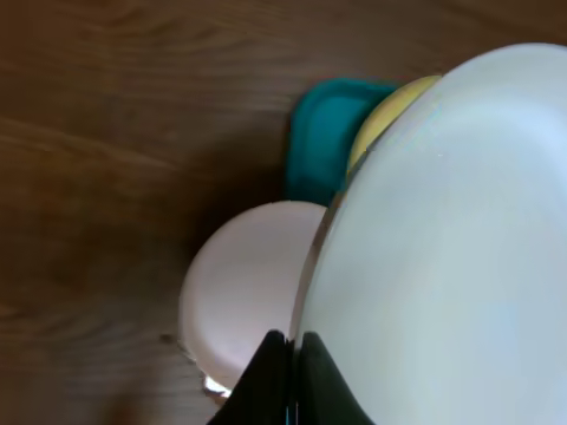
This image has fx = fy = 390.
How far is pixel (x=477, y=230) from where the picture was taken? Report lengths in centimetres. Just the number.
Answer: 12.3
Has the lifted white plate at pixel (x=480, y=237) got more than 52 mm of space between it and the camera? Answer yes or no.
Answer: Yes.
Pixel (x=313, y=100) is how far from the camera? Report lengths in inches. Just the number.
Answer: 14.4
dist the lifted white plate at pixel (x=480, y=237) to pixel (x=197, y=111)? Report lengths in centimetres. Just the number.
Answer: 28.8
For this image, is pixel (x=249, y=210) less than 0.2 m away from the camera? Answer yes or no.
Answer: No.
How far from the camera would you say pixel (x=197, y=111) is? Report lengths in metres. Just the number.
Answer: 0.353
